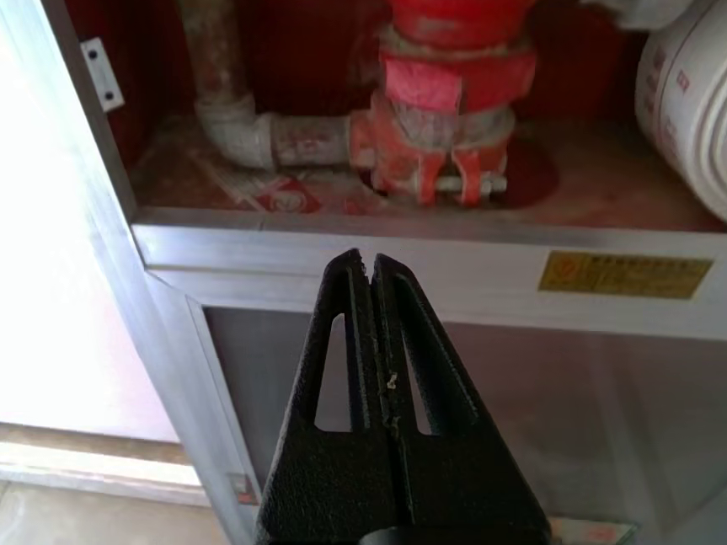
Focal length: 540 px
From where this photo was taken, how far away is the spot at pixel (328, 180) (centimeters)?
Answer: 39.7 cm.
Need depth of the spot at pixel (650, 13) from the camera. (in centimeters)
Answer: About 29.2 cm.
Looking at this photo, what's the depth of the spot at pixel (104, 485) (centimeters)?
Answer: The camera is 113.1 cm from the spot at pixel (104, 485).
I'd like to know which is nearer the camera: the spot at pixel (533, 266) or the spot at pixel (546, 106).
Answer: Closer: the spot at pixel (533, 266)
Who is nearer to the camera, the spot at pixel (531, 205) or the spot at pixel (76, 401)?
Answer: It's the spot at pixel (531, 205).
